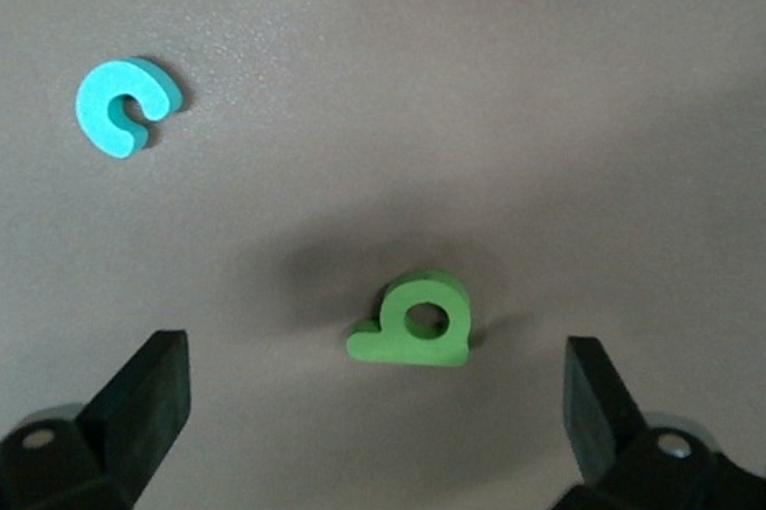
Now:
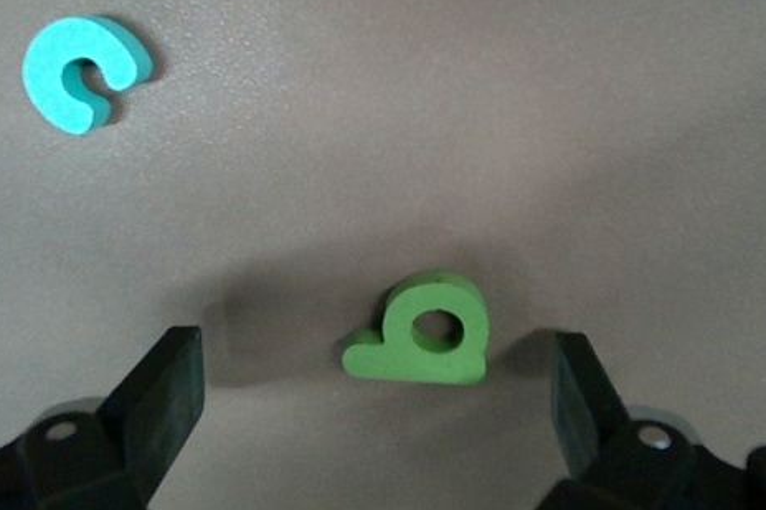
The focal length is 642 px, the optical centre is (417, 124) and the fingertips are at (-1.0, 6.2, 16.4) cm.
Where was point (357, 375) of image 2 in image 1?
[360, 358]
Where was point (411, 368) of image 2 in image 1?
[405, 353]
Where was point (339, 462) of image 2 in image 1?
[346, 433]
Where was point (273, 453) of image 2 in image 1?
[289, 424]
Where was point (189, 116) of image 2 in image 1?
[213, 140]
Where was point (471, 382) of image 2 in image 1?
[456, 364]
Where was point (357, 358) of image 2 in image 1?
[359, 344]
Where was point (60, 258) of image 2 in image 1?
[108, 260]
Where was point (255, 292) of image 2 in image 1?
[270, 288]
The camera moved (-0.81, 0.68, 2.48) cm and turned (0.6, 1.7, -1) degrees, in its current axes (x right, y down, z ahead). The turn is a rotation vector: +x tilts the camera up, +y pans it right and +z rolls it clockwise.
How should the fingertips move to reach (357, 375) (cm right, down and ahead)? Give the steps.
In image 1: (360, 358)
Lens distortion: small
With the camera's turn undone = (360, 358) rotated by (-0.6, -1.7, 1) degrees = (336, 365)
Shift in x = 336 − 357 = -21 px
Pixels from centre = 336 − 417 = -81 px
Depth = (focal length × move right − pixels from centre × move ahead) ÷ shift = (642 × (-0.81) − (-81) × 2.48) ÷ (-21) = (-520.02 − (-200.88)) ÷ (-21) = -319.14 ÷ (-21) = 15.2 cm
Right of the camera = (x − centre x) × depth ÷ focal length = (357 − 417) × 15.2 ÷ 642 = -1.4 cm
Down from the camera = (y − centre y) × depth ÷ focal length = (375 − 124) × 15.2 ÷ 642 = 5.9 cm
Offset = (right, down, depth) − fingertips = (-1.4, 5.9, 15.2) − (-1.0, 6.2, 16.4) = (-0.4, -0.3, -1.2) cm
Between the fingers? yes
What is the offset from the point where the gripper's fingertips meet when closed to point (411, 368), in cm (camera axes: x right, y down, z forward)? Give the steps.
In image 1: (405, 353)
Lens distortion: small
With the camera's turn undone = (405, 353) rotated by (-0.6, -1.7, 1) degrees = (382, 360)
Shift in x = 382 − 411 = -29 px
Pixels from centre = 382 − 417 = -35 px
Depth = (focal length × move right − pixels from centre × move ahead) ÷ shift = (642 × (-0.81) − (-35) × 2.48) ÷ (-29) = (-520.02 − (-86.8)) ÷ (-29) = -433.22 ÷ (-29) = 14.9 cm
Right of the camera = (x − centre x) × depth ÷ focal length = (411 − 417) × 14.9 ÷ 642 = -0.1 cm
Down from the camera = (y − centre y) × depth ÷ focal length = (368 − 124) × 14.9 ÷ 642 = 5.7 cm
Offset = (right, down, depth) − fingertips = (-0.1, 5.7, 14.9) − (-1.0, 6.2, 16.4) = (0.9, -0.5, -1.5) cm
Between the fingers? yes
